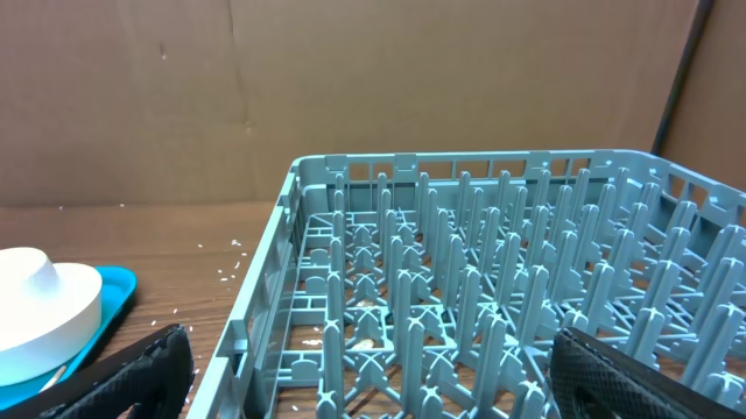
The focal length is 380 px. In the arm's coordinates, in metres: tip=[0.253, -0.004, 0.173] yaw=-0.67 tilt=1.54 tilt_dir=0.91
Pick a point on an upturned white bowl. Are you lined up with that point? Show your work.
Upturned white bowl: pixel (42, 313)
Where the gripper would land if lowered straight down: below the picture
Gap right in the picture ≈ -0.258 m
Gap up in the picture ≈ 0.154 m
Picture right, in the arm's axes = (cos(yaw), sin(yaw)) = (cos(-0.67), sin(-0.67)) = (0.784, -0.621)
Picture up, in the arm's axes = (-sin(yaw), cos(yaw)) = (0.621, 0.784)
Move = gap right * picture right + gap up * picture up = -0.258 * (0.784, -0.621) + 0.154 * (0.621, 0.784) = (-0.107, 0.281) m
Target = tip + move = (0.253, -0.004) + (-0.107, 0.281) = (0.146, 0.277) m
Length of the move = sqrt((-0.107)^2 + 0.281^2) = 0.301 m
Lined up (within 0.02 m)? 0.301 >= 0.02, so no
